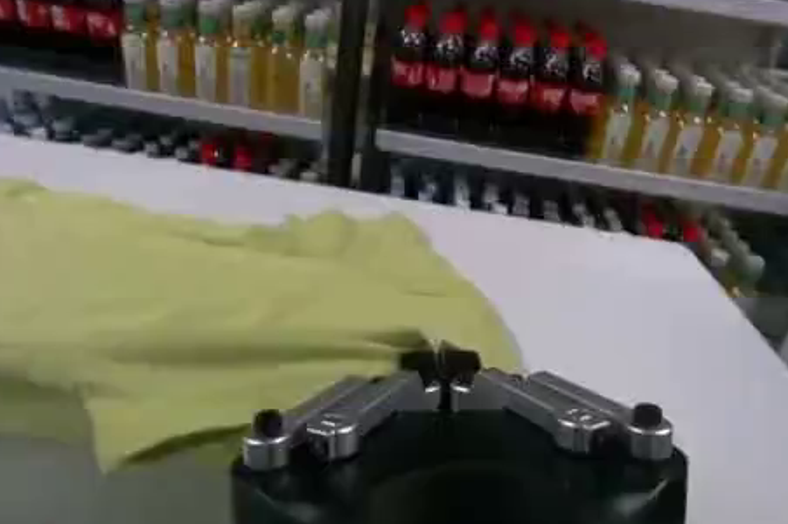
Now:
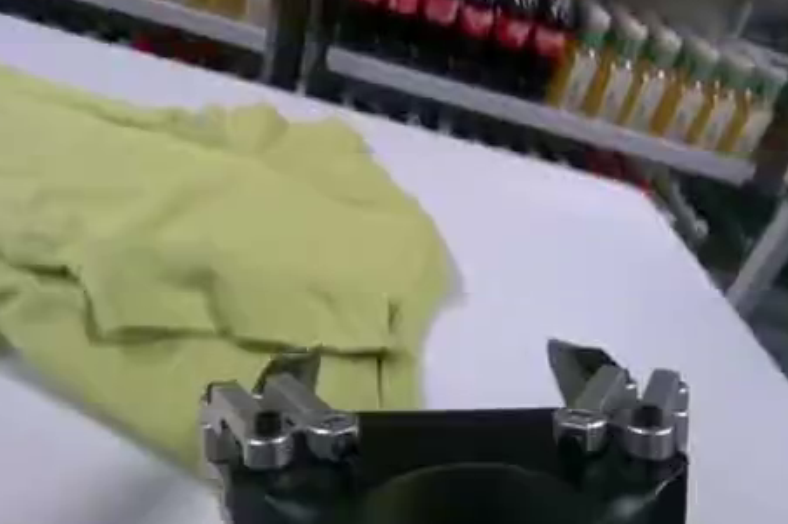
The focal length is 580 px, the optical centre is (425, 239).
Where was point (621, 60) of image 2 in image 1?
[655, 111]
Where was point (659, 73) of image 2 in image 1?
[695, 119]
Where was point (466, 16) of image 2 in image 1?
[502, 88]
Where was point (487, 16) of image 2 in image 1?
[522, 86]
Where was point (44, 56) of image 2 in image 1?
[145, 186]
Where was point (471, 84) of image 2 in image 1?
[513, 149]
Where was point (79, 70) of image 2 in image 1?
[175, 195]
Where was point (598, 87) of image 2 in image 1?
[636, 139]
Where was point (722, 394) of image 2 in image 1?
[776, 449]
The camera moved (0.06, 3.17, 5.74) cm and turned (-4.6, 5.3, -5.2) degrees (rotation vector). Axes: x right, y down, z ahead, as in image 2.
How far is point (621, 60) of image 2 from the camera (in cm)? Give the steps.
In image 1: (655, 111)
Lens distortion: small
Corrected for the turn = (655, 111) rotated by (4.6, -5.3, 5.2) degrees = (611, 85)
Parallax in y = 85 − 60 = 25 px
Pixels from centre = 85 − 239 = -154 px
Depth = (focal length × move down − pixels from centre × move ahead) ÷ parallax = (580 × 3.17 − (-154) × 5.74) ÷ 25 = (1838.6 − (-883.96)) ÷ 25 = 2722.56 ÷ 25 = 108.9 cm
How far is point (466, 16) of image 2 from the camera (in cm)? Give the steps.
In image 1: (502, 88)
Lens distortion: small
Corrected for the turn = (502, 88) rotated by (4.6, -5.3, 5.2) degrees = (465, 44)
Parallax in y = 44 − 16 = 28 px
Pixels from centre = 44 − 239 = -195 px
Depth = (focal length × move down − pixels from centre × move ahead) ÷ parallax = (580 × 3.17 − (-195) × 5.74) ÷ 28 = (1838.6 − (-1119.3)) ÷ 28 = 2957.9 ÷ 28 = 105.6 cm
